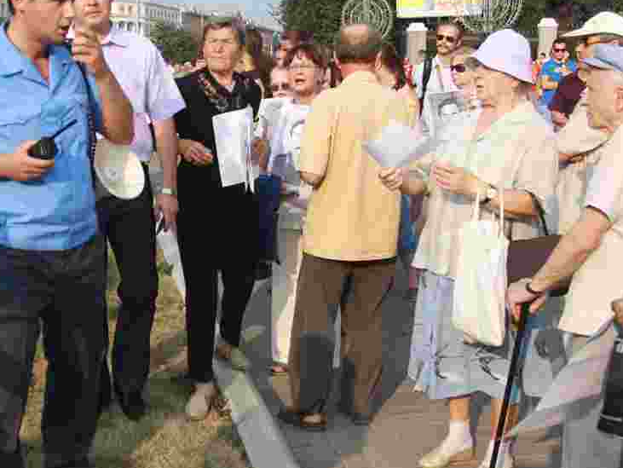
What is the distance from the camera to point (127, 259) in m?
5.30

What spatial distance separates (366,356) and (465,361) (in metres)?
0.97

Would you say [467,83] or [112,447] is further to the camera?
[467,83]

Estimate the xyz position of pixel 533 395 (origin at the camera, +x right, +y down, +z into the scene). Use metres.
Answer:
(1.07, 0.78, 4.88)

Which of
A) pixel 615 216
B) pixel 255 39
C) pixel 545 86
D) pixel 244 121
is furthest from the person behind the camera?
pixel 545 86

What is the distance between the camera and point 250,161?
585 cm

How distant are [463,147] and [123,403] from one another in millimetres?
2349

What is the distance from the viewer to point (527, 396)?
5129mm

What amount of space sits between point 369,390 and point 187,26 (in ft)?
10.3

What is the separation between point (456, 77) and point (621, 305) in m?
5.69

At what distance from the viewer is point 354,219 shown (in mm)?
5480

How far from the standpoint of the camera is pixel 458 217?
194 inches

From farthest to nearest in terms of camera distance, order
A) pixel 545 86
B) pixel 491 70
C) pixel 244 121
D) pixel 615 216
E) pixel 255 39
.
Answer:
pixel 545 86, pixel 255 39, pixel 244 121, pixel 491 70, pixel 615 216

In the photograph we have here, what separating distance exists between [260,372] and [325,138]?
6.76 ft

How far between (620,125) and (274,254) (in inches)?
112

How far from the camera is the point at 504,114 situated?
4.67 metres

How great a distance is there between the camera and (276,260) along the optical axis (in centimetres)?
643

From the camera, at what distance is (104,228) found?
16.1 ft

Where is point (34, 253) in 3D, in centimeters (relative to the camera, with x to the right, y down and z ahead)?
(-101, 7, 377)

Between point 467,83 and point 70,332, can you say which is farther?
point 467,83

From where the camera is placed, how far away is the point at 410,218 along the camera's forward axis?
8338mm

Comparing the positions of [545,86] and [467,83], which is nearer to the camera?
[467,83]

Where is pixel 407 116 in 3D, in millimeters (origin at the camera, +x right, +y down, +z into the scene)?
(534, -651, 5668)
